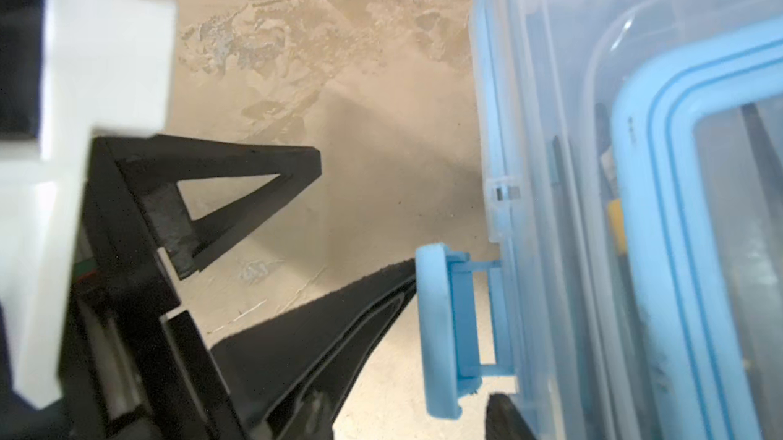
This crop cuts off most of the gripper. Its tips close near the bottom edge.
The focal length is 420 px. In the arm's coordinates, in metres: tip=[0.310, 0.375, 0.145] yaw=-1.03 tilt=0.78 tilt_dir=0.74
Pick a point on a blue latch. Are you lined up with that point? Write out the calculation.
Blue latch: pixel (440, 329)
Spot straight below the gripper: (429, 392)
Gap right in the picture ≈ 0.004 m
Gap up in the picture ≈ 0.019 m
Picture right, in the arm's axes = (cos(yaw), sin(yaw)) = (cos(-1.03), sin(-1.03)) = (0.515, -0.857)
Picture up, in the arm's axes = (-sin(yaw), cos(yaw)) = (0.857, 0.515)
Move = gap right × picture right + gap up × picture up = 0.004 × (0.515, -0.857) + 0.019 × (0.857, 0.515) = (0.018, 0.006) m
Target = tip + move = (0.310, 0.375) + (0.018, 0.006) = (0.328, 0.381) m
Length of the move = √(0.018² + 0.006²) = 0.019 m
Lined up (within 0.02 m)? 0.019 < 0.02, so yes
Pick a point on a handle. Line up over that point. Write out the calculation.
Handle: pixel (656, 217)
Spot straight below the gripper: (429, 392)
Gap right in the picture ≈ 0.062 m
Gap up in the picture ≈ 0.043 m
Picture right, in the arm's axes = (cos(yaw), sin(yaw)) = (cos(-1.03), sin(-1.03)) = (0.515, -0.857)
Picture up, in the arm's axes = (-sin(yaw), cos(yaw)) = (0.857, 0.515)
Move = gap right × picture right + gap up × picture up = 0.062 × (0.515, -0.857) + 0.043 × (0.857, 0.515) = (0.069, -0.031) m
Target = tip + move = (0.310, 0.375) + (0.069, -0.031) = (0.379, 0.344) m
Length of the move = √(0.069² + (-0.031)²) = 0.076 m
Lined up before moving (within 0.02 m)? 0.076 ≥ 0.02, so no
